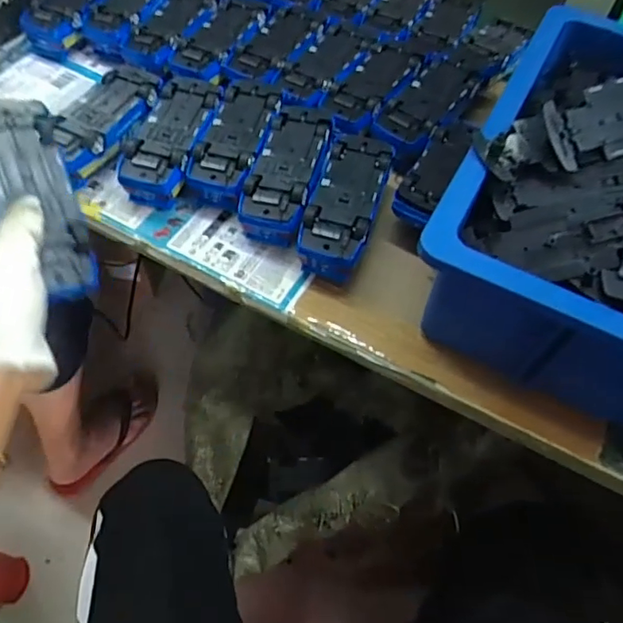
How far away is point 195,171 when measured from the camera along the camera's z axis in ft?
1.454

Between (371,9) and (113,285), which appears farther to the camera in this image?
(113,285)

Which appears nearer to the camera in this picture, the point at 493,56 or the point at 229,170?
the point at 229,170

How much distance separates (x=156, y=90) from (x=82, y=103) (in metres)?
0.064

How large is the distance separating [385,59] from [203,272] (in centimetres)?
28.2

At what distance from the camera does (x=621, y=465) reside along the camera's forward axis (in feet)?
1.211

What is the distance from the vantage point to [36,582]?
94.1 centimetres

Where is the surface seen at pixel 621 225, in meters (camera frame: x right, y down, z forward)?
(0.187, -0.052, 0.329)

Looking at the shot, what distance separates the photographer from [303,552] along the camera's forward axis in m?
0.886

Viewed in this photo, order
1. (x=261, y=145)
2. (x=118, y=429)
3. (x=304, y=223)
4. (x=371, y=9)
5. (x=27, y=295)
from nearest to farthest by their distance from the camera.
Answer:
1. (x=27, y=295)
2. (x=304, y=223)
3. (x=261, y=145)
4. (x=371, y=9)
5. (x=118, y=429)

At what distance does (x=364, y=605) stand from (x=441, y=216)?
73.6 centimetres

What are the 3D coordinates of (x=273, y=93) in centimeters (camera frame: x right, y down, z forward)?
(-3.4, -19.6, 48.8)

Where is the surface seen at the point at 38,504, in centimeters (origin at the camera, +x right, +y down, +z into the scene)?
(-49.5, 35.0, 98.6)

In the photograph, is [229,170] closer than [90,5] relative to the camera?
Yes

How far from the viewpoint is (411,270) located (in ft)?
1.431

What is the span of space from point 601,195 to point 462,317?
114 mm

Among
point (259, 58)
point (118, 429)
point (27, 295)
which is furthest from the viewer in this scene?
point (118, 429)

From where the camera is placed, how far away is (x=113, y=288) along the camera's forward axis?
3.828ft

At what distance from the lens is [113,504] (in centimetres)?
55.0

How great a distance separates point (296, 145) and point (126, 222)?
0.156 m

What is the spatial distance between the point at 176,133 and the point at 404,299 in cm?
23.7

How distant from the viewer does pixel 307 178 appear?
437 millimetres

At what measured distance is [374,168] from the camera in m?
0.449
